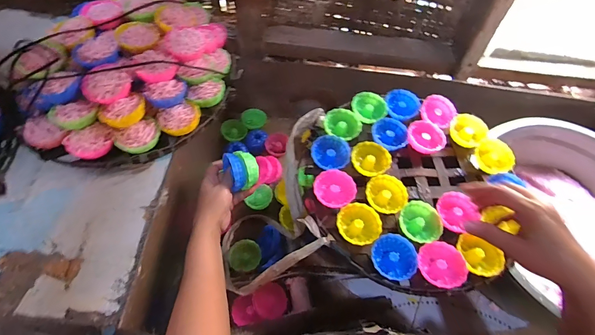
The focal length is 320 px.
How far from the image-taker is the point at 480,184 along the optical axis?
0.37 metres

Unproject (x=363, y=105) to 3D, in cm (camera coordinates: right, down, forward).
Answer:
(12.1, -11.3, 58.6)

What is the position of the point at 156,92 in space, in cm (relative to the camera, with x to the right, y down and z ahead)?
(-20.6, -11.0, 47.2)

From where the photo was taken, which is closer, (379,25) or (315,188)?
(315,188)

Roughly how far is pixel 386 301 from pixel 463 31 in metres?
0.65

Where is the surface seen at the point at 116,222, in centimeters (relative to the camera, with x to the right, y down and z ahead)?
(-23.6, 7.1, 42.3)

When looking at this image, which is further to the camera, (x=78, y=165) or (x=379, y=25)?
(x=379, y=25)

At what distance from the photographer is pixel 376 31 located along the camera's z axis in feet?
2.71

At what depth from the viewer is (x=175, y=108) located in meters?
0.48

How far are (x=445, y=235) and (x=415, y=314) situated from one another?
8.69 inches

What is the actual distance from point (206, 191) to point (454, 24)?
70.3 centimetres

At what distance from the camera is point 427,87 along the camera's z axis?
2.783 feet

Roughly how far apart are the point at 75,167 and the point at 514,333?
2.627 feet

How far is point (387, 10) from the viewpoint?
0.78 metres

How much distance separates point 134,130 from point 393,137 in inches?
16.38

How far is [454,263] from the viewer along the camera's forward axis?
44.3 cm

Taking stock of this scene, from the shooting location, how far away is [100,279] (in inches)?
15.34

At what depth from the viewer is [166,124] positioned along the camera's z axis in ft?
1.56

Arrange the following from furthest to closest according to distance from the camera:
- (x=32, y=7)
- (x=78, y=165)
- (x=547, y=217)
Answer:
(x=32, y=7)
(x=78, y=165)
(x=547, y=217)

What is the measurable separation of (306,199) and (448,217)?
0.22 m

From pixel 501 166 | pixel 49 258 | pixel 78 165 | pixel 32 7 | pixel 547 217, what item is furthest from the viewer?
pixel 32 7

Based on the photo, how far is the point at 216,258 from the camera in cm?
45.6

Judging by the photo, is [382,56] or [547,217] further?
[382,56]
